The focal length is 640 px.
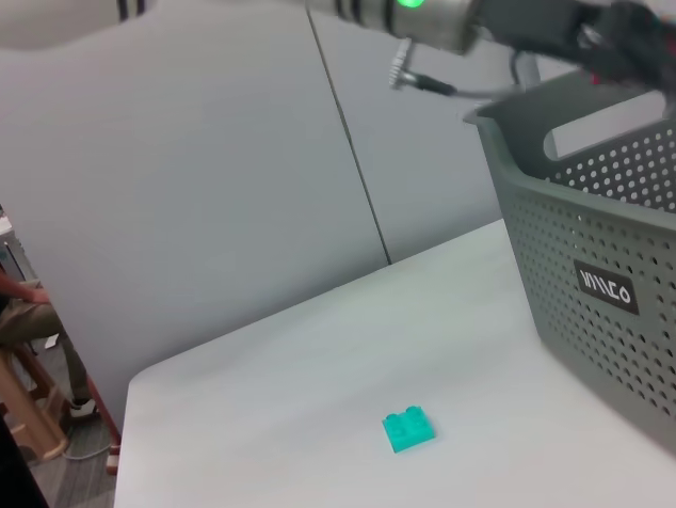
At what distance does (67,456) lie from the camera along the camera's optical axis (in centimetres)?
248.0

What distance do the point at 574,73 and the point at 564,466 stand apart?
0.998ft

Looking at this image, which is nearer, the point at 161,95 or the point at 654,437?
the point at 654,437

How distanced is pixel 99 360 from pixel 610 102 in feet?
2.13

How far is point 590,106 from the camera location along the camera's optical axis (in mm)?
528

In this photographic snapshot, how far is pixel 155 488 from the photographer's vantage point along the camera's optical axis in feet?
1.76

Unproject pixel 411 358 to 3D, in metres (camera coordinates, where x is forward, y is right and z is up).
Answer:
(0.589, 0.067, -0.095)

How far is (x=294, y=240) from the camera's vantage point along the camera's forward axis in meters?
0.84

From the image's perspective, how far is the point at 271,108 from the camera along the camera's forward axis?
791 millimetres

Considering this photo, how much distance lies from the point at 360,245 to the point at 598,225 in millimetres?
531

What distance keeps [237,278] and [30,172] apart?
0.878 feet

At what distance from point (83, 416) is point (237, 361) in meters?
2.34

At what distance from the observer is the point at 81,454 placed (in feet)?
8.04

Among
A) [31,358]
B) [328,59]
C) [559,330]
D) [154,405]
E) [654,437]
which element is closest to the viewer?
[654,437]

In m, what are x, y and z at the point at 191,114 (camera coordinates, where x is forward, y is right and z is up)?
(0.772, -0.174, 0.165)

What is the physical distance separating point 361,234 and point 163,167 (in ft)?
0.87

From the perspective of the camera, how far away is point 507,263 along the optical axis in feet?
2.35

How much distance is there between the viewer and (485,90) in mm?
843

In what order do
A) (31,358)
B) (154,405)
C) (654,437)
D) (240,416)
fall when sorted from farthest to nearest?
(31,358) → (154,405) → (240,416) → (654,437)

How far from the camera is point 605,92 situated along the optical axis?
527mm

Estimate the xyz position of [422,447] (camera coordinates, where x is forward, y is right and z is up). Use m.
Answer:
(0.462, 0.061, -0.138)

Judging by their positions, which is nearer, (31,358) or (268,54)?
(268,54)

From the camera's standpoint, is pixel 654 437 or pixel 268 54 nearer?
pixel 654 437
